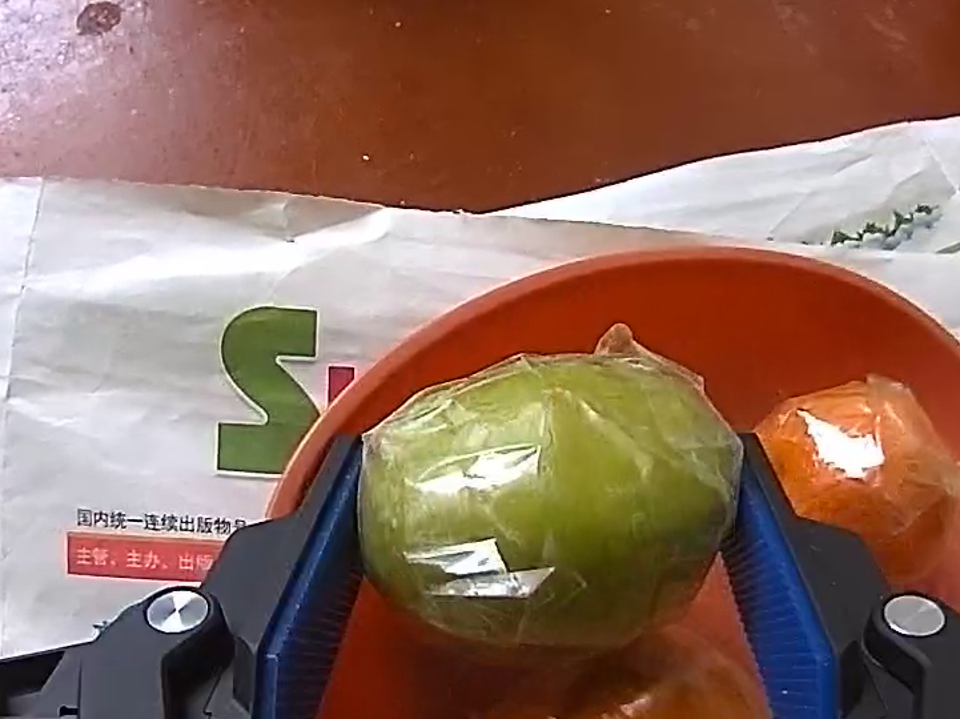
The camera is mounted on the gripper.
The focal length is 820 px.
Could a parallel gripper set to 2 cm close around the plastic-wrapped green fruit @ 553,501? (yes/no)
No.

